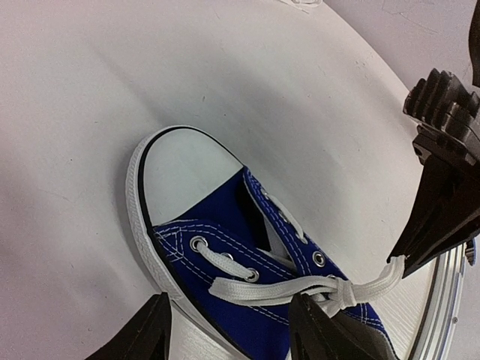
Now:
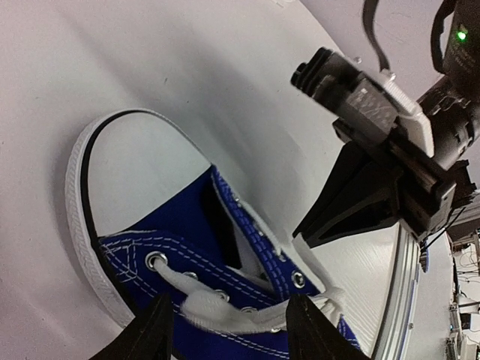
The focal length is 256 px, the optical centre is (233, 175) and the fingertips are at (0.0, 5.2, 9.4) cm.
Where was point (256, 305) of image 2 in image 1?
[282, 281]
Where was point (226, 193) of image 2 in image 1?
[255, 188]
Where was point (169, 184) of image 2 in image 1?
[208, 183]
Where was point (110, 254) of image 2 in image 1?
[162, 239]
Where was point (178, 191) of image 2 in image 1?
[215, 188]
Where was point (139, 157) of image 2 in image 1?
[183, 163]
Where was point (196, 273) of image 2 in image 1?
[232, 254]
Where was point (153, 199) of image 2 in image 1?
[195, 195]
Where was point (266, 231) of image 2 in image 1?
[290, 218]
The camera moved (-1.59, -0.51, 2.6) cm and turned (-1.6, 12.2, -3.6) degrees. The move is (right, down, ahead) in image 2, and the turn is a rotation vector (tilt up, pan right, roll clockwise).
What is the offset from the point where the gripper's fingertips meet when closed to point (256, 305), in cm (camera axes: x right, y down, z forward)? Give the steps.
In image 1: (282, 281)
Lens distortion: noticeable, but triangulation still works here
Without the rotation = (282, 281) rotated by (1.6, -12.2, 3.6) degrees = (220, 272)
Parallax in x = 220 - 256 = -36 px
Pixels from centre = 220 - 233 = -13 px
Depth = (focal length * move right - pixels from centre * move ahead) / parallax = (256 * (-1.59) - (-13) * 2.6) / (-36) = (-407.04 - (-33.8)) / (-36) = -373.24 / (-36) = 10.4 cm
Right of the camera ~ 1.0 cm
Down from the camera ~ 5.8 cm
From the fingertips = (right, down, depth) - fingertips = (1.0, 5.8, 10.4) - (0.0, 5.2, 9.4) = (1.0, 0.6, 1.0) cm
Would closing now pinch that exact spot? maybe
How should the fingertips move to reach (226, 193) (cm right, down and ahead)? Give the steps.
In image 1: (255, 188)
Lens distortion: small
Without the rotation = (255, 188) rotated by (1.6, -12.2, 3.6) degrees = (200, 181)
Parallax in x = 200 - 226 = -26 px
Pixels from centre = 200 - 233 = -33 px
Depth = (focal length * move right - pixels from centre * move ahead) / parallax = (256 * (-1.59) - (-33) * 2.6) / (-26) = (-407.04 - (-85.8)) / (-26) = -321.24 / (-26) = 12.4 cm
Right of the camera = (x - centre x) * depth / focal length = (226 - 233) * 12.4 / 256 = -0.3 cm
Down from the camera = (y - centre y) * depth / focal length = (193 - 175) * 12.4 / 256 = 0.9 cm
From the fingertips = (right, down, depth) - fingertips = (-0.3, 0.9, 12.4) - (0.0, 5.2, 9.4) = (-0.3, -4.3, 3.0) cm
Would closing now pinch that exact spot? no
